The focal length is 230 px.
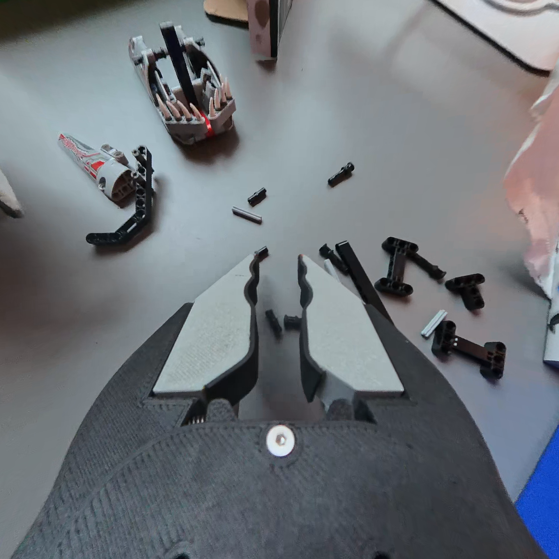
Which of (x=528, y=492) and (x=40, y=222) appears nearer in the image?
(x=528, y=492)

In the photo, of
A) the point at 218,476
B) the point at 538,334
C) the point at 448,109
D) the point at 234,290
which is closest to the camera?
the point at 218,476

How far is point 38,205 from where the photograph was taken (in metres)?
0.174

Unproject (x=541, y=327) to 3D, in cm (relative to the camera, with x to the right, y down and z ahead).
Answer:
(18.1, 3.3, 16.2)

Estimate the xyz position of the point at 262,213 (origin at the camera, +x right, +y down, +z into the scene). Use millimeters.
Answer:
(-13, -51, 180)

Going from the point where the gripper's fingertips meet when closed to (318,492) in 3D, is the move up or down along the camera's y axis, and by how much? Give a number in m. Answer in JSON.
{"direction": "down", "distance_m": 0.053}

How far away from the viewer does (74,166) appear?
0.609 feet

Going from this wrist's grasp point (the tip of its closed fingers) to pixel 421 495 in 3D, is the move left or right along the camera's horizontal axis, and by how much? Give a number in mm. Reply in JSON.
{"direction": "right", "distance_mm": 26}

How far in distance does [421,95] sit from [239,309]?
0.274 meters

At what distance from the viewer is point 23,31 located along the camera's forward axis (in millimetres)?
227

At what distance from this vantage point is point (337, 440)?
0.163 feet

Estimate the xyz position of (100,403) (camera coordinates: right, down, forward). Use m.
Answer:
(-0.046, 0.032, 0.060)

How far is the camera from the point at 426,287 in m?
0.168

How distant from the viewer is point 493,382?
0.150 meters

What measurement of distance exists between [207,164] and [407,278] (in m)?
0.178

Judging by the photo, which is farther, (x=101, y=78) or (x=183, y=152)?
(x=101, y=78)

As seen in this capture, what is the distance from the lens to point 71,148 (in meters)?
0.183

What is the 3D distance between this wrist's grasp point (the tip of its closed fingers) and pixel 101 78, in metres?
0.242

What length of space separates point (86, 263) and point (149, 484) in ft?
0.555

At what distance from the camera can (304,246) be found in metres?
0.173

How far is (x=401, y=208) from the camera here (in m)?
0.186

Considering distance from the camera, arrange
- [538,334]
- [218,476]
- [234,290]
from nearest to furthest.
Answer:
[218,476] → [234,290] → [538,334]

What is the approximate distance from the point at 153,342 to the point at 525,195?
21.1 centimetres

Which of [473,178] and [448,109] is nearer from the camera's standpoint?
[473,178]

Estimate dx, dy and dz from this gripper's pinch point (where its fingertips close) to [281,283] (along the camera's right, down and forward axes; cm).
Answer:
(0.2, 1.7, 1.1)

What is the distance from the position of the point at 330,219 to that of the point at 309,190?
30 millimetres

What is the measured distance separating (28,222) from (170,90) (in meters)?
0.144
